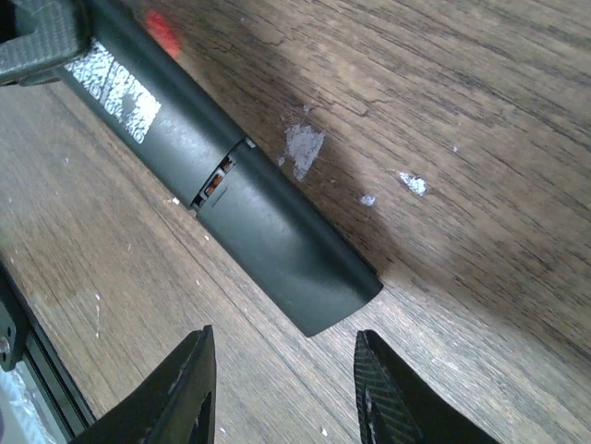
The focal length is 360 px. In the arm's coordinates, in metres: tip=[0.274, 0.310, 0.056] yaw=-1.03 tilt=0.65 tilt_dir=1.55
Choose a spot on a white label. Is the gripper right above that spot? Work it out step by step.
White label: pixel (97, 71)
Going straight down, the gripper lands at: (347, 318)
Gap right in the image ≈ -0.078 m
Gap up in the image ≈ 0.082 m
Image right, in the arm's axes = (cos(yaw), sin(yaw)) = (cos(-1.03), sin(-1.03)) = (0.515, -0.857)
Image up, in the arm's axes = (-sin(yaw), cos(yaw)) = (0.857, 0.515)
Move = gap right × image right + gap up × image up = -0.078 × (0.515, -0.857) + 0.082 × (0.857, 0.515) = (0.030, 0.109) m
Goal = tip + move = (0.274, 0.310) + (0.030, 0.109) = (0.304, 0.419) m
Length of the move = √(0.030² + 0.109²) = 0.113 m
Lined up (within 0.02 m)? 0.113 ≥ 0.02, so no
